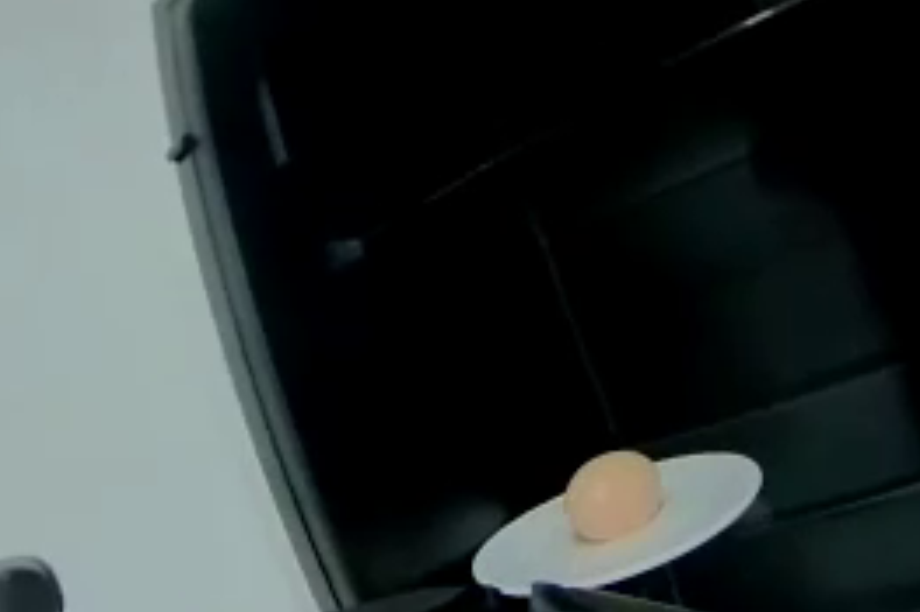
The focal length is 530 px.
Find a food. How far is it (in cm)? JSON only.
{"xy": [610, 494], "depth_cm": 24.8}
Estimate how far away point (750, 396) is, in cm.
40.9
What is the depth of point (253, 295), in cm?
23.9
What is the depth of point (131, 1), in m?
0.75
